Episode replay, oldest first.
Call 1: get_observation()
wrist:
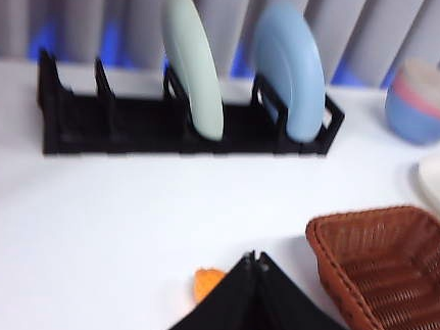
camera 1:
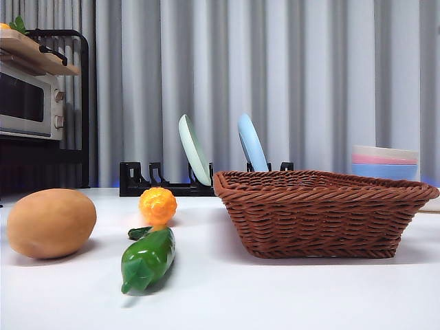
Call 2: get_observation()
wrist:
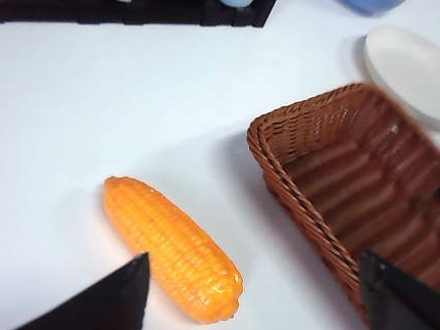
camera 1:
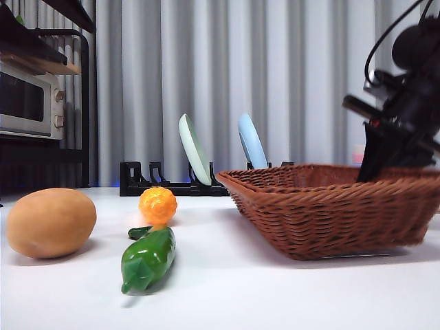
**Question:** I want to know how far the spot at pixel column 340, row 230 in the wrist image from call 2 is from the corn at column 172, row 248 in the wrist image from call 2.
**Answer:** 0.167 m

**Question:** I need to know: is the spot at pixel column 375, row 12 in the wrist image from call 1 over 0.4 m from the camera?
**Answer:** Yes

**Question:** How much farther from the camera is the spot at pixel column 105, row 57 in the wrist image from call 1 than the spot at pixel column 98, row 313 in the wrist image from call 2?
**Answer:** 0.663 m

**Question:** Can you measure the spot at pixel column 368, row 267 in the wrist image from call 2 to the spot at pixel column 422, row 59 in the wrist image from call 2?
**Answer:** 0.660 m

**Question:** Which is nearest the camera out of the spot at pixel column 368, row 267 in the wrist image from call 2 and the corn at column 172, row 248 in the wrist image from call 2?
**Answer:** The spot at pixel column 368, row 267 in the wrist image from call 2

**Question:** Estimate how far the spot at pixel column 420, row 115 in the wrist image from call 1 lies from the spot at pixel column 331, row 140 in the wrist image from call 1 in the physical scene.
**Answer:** 0.183 m

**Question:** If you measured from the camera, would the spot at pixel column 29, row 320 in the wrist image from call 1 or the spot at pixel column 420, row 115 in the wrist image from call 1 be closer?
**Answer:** The spot at pixel column 29, row 320 in the wrist image from call 1

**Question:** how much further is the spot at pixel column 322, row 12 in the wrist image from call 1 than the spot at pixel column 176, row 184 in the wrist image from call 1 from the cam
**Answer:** 0.274 m

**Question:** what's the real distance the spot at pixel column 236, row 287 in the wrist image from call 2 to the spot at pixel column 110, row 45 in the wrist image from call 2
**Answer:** 0.301 m

